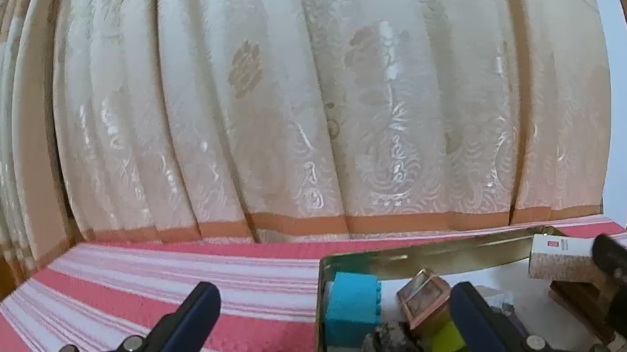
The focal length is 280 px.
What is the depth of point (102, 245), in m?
0.43
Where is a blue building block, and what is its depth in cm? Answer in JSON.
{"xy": [353, 315], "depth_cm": 20.1}
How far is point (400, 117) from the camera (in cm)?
34.6
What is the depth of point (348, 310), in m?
0.21
